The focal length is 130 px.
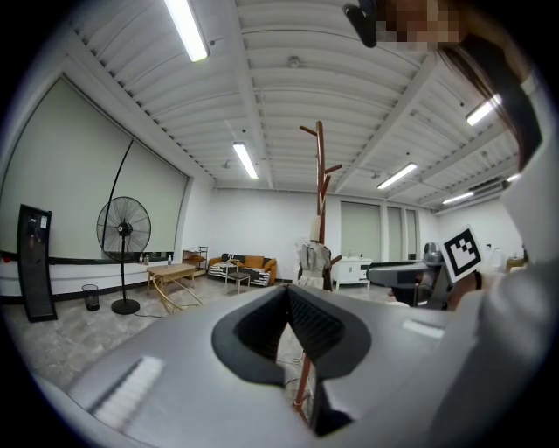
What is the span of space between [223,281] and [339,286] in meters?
2.980

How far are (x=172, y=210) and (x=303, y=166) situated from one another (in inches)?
128.46

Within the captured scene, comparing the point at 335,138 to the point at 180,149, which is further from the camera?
the point at 180,149

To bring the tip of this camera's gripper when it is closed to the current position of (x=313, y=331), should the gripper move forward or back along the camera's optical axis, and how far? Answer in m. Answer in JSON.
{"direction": "back", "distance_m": 0.037}

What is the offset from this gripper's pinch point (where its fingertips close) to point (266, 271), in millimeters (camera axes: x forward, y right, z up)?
(2980, -389, -1190)

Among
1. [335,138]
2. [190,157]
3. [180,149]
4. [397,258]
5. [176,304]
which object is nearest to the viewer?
[176,304]

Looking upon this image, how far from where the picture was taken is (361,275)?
2.961m

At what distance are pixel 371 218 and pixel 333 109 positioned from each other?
3.469 metres

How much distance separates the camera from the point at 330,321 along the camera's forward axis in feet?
0.218

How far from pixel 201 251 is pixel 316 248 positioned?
11.803ft

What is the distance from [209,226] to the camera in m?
3.664

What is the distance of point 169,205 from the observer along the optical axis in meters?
2.474

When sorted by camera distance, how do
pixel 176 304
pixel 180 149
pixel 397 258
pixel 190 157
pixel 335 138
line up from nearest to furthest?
1. pixel 176 304
2. pixel 335 138
3. pixel 180 149
4. pixel 190 157
5. pixel 397 258

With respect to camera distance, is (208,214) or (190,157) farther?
(208,214)

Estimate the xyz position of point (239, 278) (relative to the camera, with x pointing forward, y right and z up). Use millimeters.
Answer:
(2156, -754, -1021)

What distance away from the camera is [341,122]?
159.1cm

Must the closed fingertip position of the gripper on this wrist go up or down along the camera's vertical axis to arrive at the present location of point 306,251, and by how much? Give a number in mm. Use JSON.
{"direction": "down", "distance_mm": 42}

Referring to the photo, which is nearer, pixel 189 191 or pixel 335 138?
pixel 335 138

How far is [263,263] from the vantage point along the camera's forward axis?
3420mm

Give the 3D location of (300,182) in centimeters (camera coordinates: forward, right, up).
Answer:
(368.7, 51.0, 111.7)

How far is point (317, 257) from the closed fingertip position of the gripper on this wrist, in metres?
0.300

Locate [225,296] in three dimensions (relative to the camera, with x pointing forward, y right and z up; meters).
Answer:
(2.156, -1.061, -1.410)

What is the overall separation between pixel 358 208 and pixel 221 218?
4213 mm

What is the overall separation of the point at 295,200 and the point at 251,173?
1613mm

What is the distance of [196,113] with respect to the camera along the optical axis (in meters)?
1.471

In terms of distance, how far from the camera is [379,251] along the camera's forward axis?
3.542 metres

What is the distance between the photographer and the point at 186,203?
111.11 inches
